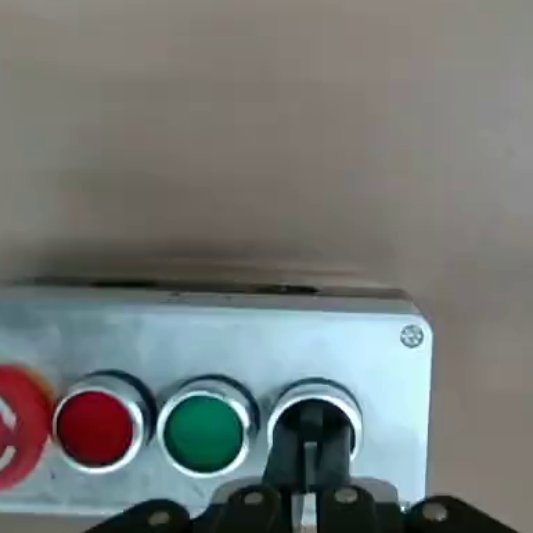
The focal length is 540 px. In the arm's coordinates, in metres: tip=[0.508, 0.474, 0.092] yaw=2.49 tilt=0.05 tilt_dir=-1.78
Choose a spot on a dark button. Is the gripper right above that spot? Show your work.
Dark button: pixel (313, 421)
Spot straight below the gripper: (331, 372)
Gap right in the image ≈ 0.000 m
Gap up in the image ≈ 0.009 m (measured parallel to the ground, though from here the point appears below the landing spot)
Image right, in the arm's axes = (cos(yaw), sin(yaw)) = (cos(2.49), sin(2.49)) = (-0.795, 0.606)
Image up, in the arm's axes = (-sin(yaw), cos(yaw)) = (-0.606, -0.795)
Move = gap right × image right + gap up × image up = 0.000 × (-0.795, 0.606) + 0.009 × (-0.606, -0.795) = (-0.005, -0.007) m
Target = tip + move = (0.508, 0.474) + (-0.005, -0.007) = (0.503, 0.467) m
Length of the move = √((-0.005)² + (-0.007)²) = 0.009 m
Lined up (within 0.02 m)? 0.009 < 0.02, so yes
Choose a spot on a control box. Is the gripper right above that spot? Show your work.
Control box: pixel (166, 403)
Spot straight below the gripper: (331, 372)
Gap right in the image ≈ -0.044 m
Gap up in the image ≈ 0.013 m (measured parallel to the ground, though from here the point appears below the landing spot)
Image right, in the arm's axes = (cos(yaw), sin(yaw)) = (cos(2.49), sin(2.49)) = (-0.795, 0.606)
Image up, in the arm's axes = (-sin(yaw), cos(yaw)) = (-0.606, -0.795)
Move = gap right × image right + gap up × image up = -0.044 × (-0.795, 0.606) + 0.013 × (-0.606, -0.795) = (0.027, -0.037) m
Target = tip + move = (0.508, 0.474) + (0.027, -0.037) = (0.535, 0.437) m
Length of the move = √(0.027² + (-0.037)²) = 0.046 m
Lined up (within 0.02 m)? 0.046 ≥ 0.02, so no
